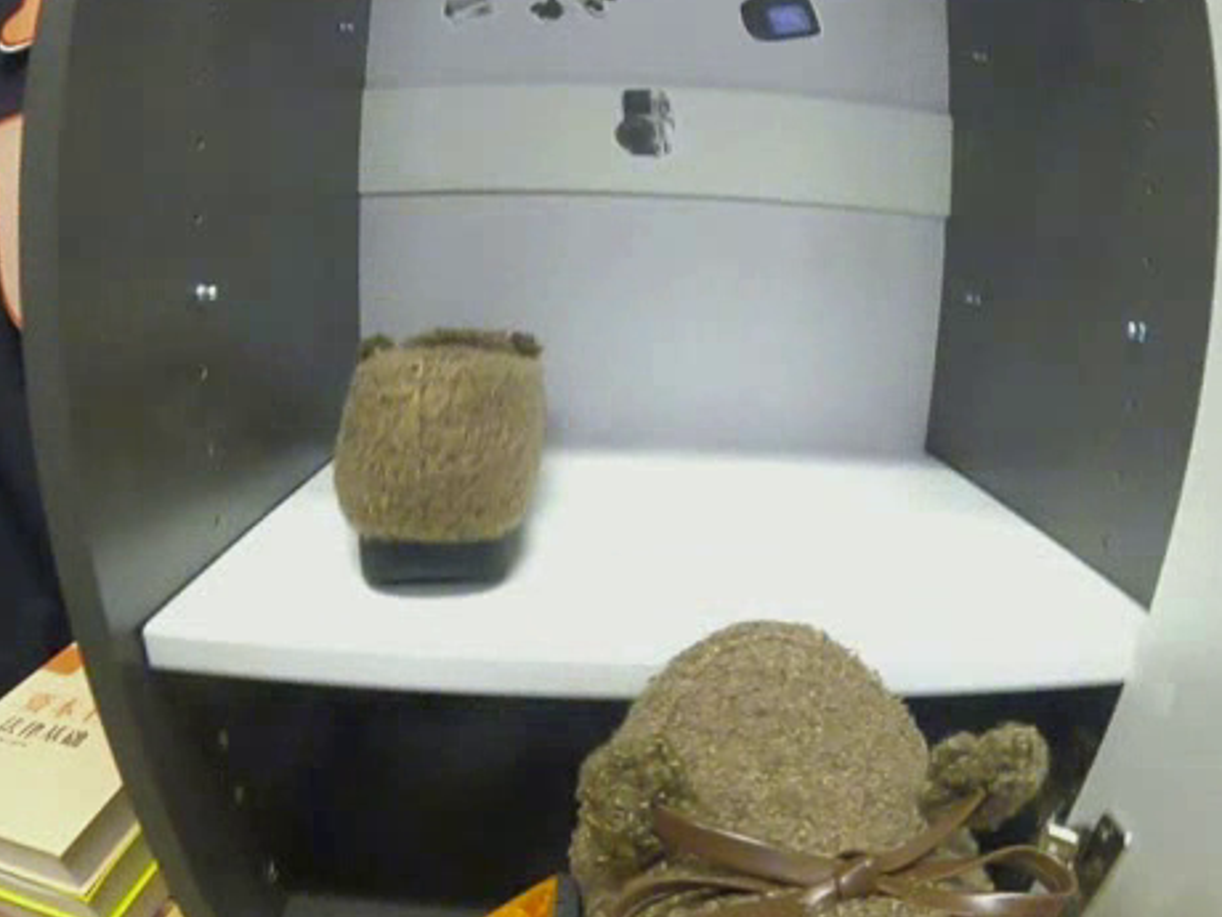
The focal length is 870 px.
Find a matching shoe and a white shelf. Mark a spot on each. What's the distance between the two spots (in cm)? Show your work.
Matching shoe: at (444, 453), depth ≈ 26.8 cm
White shelf: at (785, 575), depth ≈ 31.8 cm
Gap across the image ≈ 12.6 cm
Depth gap = 31.8 − 26.8 = 5.0 cm
Straight-line distance = √(gap across the image² + depth gap²) = √(12.6² + 5.0²) = 13.6 cm
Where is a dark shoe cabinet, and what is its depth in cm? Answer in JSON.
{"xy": [144, 333], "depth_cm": 23.8}
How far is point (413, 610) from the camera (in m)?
0.28
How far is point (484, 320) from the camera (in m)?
0.47
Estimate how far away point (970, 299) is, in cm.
43.1
